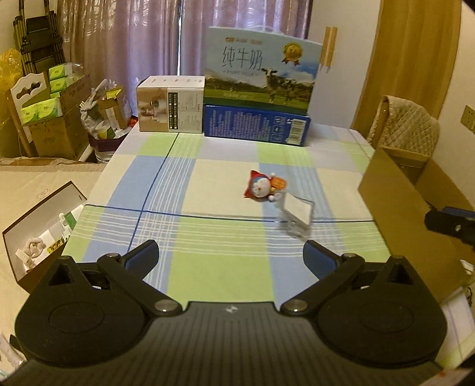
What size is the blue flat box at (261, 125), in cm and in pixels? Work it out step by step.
Actual size ≈ 28.4 cm
Edge pixels: (203, 119), (308, 130)
Apparent size = √((308 − 203)² + (130 − 119)²) = 106 px
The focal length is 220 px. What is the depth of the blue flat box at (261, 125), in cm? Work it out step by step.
Distance = focal length × actual size ÷ apparent size = 220 × 28.4 ÷ 106 = 58.9 cm
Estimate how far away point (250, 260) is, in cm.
32.6
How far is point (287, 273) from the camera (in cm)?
31.1
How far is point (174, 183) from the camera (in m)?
0.441
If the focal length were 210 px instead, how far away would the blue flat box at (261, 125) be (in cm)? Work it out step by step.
Distance = focal length × actual size ÷ apparent size = 210 × 28.4 ÷ 106 = 56.3 cm
